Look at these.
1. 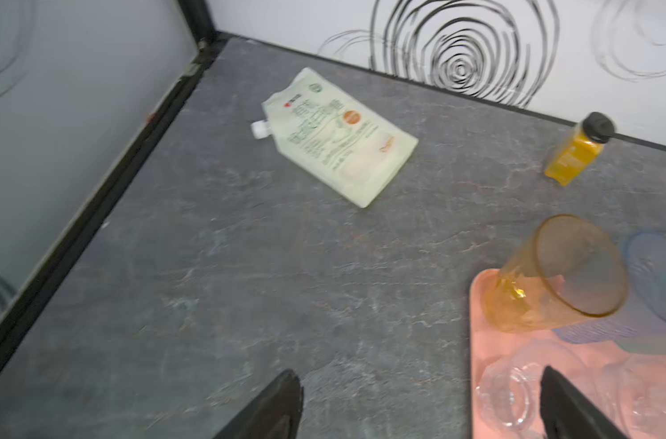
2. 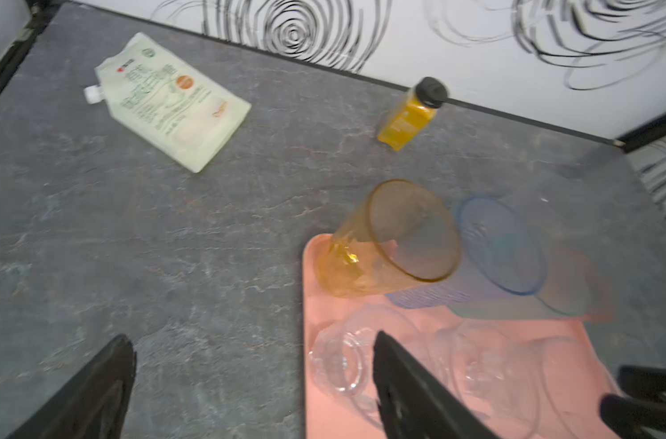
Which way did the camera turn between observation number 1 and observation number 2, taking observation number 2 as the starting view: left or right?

Left.

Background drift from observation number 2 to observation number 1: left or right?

Right.

